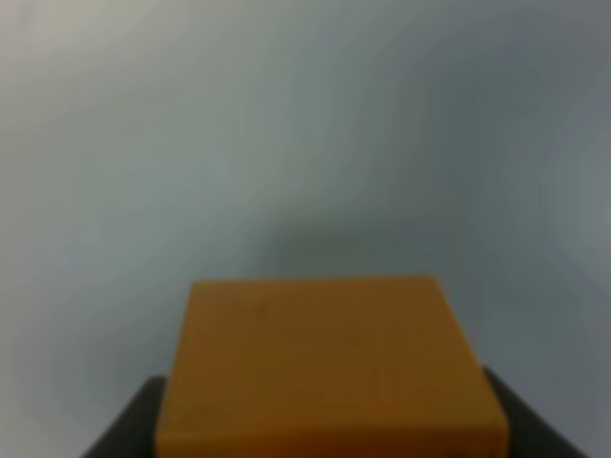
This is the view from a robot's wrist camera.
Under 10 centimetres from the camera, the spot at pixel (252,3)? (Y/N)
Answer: N
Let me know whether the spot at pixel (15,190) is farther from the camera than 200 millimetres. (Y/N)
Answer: N
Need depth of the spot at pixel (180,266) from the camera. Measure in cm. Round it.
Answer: around 16 centimetres
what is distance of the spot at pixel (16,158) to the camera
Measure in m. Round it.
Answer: around 0.15 metres
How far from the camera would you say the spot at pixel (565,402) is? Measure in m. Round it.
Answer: around 0.18 metres
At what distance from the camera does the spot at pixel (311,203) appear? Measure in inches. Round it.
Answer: around 6 inches
